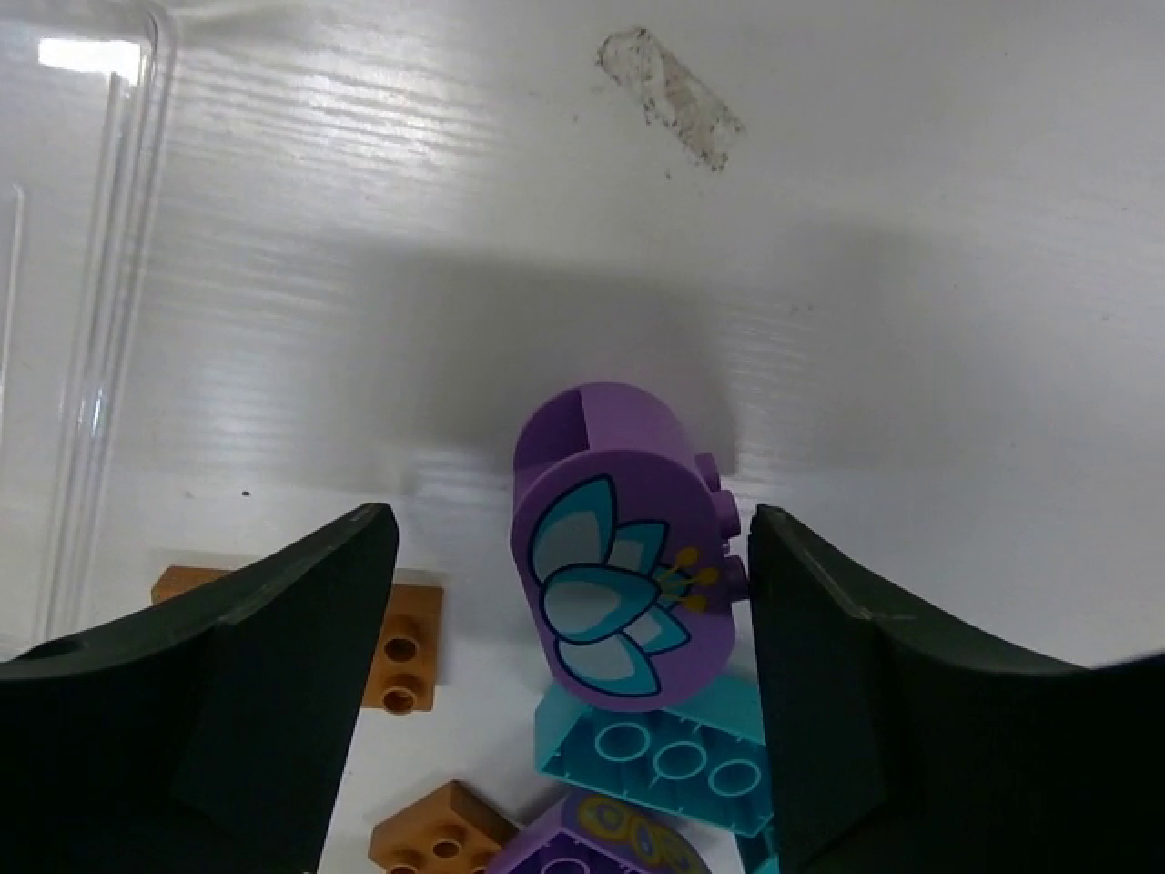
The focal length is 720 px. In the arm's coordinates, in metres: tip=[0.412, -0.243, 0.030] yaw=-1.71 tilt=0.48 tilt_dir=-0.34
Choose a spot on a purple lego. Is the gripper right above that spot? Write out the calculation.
Purple lego: at (625, 518)
Going straight down, the gripper lands at: (553, 523)
Offset right in the image ≈ 0.011 m
Offset up in the image ≈ 0.012 m
Image right, in the arm's axes = (cos(yaw), sin(yaw)) = (cos(-1.71), sin(-1.71)) = (-0.139, -0.990)
Image up, in the arm's axes = (-sin(yaw), cos(yaw)) = (0.990, -0.139)
Move = offset right × image right + offset up × image up = 0.011 × (-0.139, -0.990) + 0.012 × (0.990, -0.139) = (0.010, -0.013) m
Target = tip + move = (0.412, -0.243) + (0.010, -0.013) = (0.422, -0.256) m
Length of the move = √(0.010² + (-0.013)²) = 0.016 m
Lined up (within 0.02 m)? 0.016 < 0.02, so yes
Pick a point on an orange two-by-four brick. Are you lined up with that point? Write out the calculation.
Orange two-by-four brick: at (403, 674)
Going straight down, the gripper lands at: (553, 523)
Offset right in the image ≈ -0.036 m
Offset up in the image ≈ -0.044 m
Image right, in the arm's axes = (cos(yaw), sin(yaw)) = (cos(-1.71), sin(-1.71)) = (-0.139, -0.990)
Image up, in the arm's axes = (-sin(yaw), cos(yaw)) = (0.990, -0.139)
Move = offset right × image right + offset up × image up = -0.036 × (-0.139, -0.990) + (-0.044) × (0.990, -0.139) = (-0.039, 0.042) m
Target = tip + move = (0.412, -0.243) + (-0.039, 0.042) = (0.373, -0.201) m
Length of the move = √((-0.039)² + 0.042²) = 0.057 m
Lined up (within 0.02 m)? 0.057 ≥ 0.02, so no
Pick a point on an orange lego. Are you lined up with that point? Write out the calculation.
Orange lego: at (446, 833)
Going straight down, the gripper lands at: (553, 523)
Offset right in the image ≈ -0.030 m
Offset up in the image ≈ -0.102 m
Image right, in the arm's axes = (cos(yaw), sin(yaw)) = (cos(-1.71), sin(-1.71)) = (-0.139, -0.990)
Image up, in the arm's axes = (-sin(yaw), cos(yaw)) = (0.990, -0.139)
Move = offset right × image right + offset up × image up = -0.030 × (-0.139, -0.990) + (-0.102) × (0.990, -0.139) = (-0.097, 0.044) m
Target = tip + move = (0.412, -0.243) + (-0.097, 0.044) = (0.315, -0.199) m
Length of the move = √((-0.097)² + 0.044²) = 0.107 m
Lined up (within 0.02 m)? 0.107 ≥ 0.02, so no
